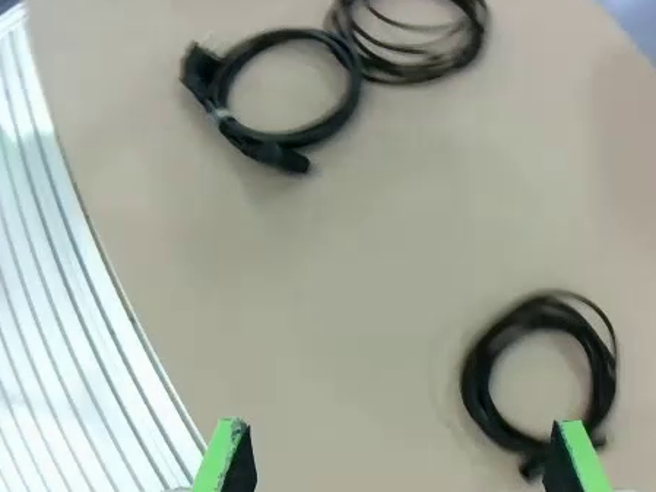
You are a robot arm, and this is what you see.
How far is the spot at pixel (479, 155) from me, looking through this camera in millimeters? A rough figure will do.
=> 469
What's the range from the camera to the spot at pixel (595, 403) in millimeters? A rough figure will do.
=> 390
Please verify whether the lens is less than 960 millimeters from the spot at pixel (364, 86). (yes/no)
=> yes
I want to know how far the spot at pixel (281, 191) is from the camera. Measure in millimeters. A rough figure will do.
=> 467
